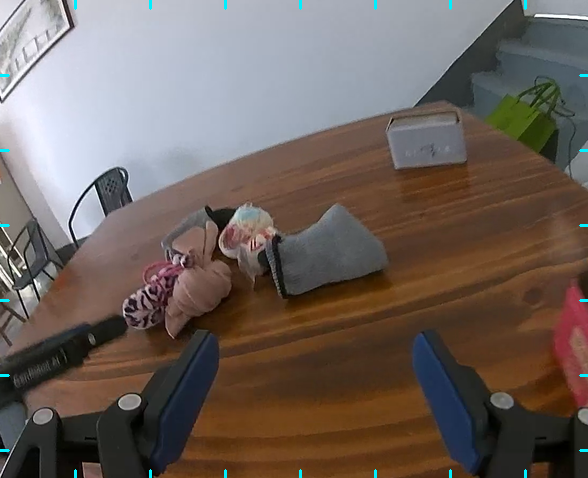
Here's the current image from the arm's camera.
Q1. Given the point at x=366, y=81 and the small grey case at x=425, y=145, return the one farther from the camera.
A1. the point at x=366, y=81

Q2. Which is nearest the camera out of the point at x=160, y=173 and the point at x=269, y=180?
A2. the point at x=269, y=180

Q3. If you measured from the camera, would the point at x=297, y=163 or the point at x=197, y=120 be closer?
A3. the point at x=297, y=163

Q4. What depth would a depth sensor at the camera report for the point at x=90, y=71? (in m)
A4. approx. 1.72 meters

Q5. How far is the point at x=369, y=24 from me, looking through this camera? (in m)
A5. approx. 1.46 meters

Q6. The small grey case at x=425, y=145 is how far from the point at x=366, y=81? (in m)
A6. approx. 1.48 meters

